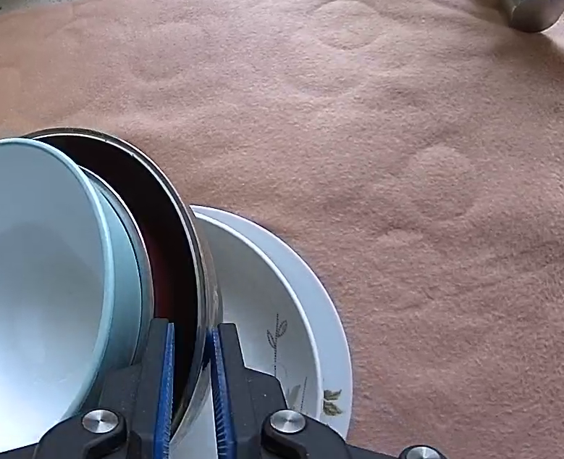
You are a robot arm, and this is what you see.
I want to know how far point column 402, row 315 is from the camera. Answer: 0.239 m
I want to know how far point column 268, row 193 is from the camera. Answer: 0.269 m
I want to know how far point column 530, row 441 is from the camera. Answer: 0.204 m
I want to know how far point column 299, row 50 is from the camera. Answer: 0.301 m
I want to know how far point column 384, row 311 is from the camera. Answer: 0.241 m
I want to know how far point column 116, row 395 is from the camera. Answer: 0.087 m
